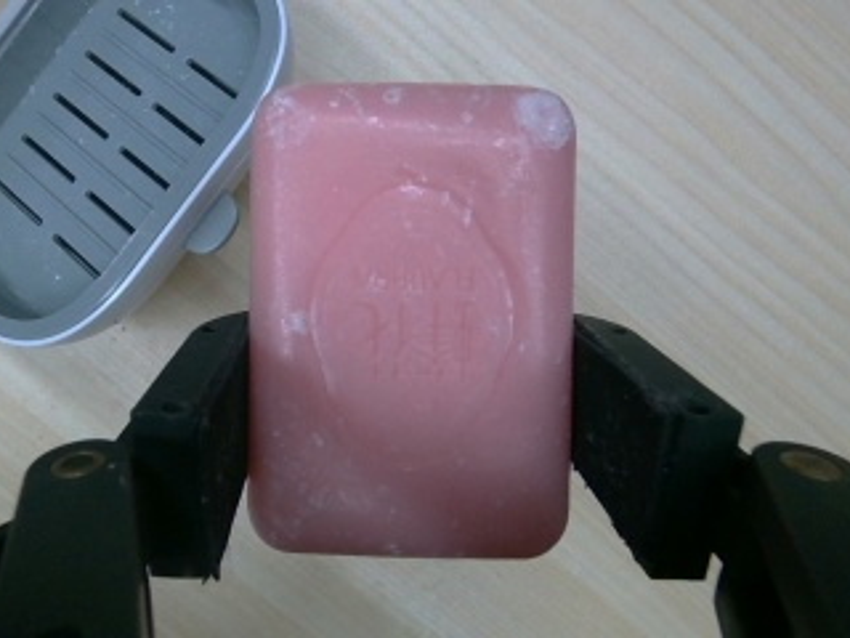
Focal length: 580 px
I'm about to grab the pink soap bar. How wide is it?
49 mm
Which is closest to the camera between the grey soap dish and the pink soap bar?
the pink soap bar
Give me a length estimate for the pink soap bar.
70 mm
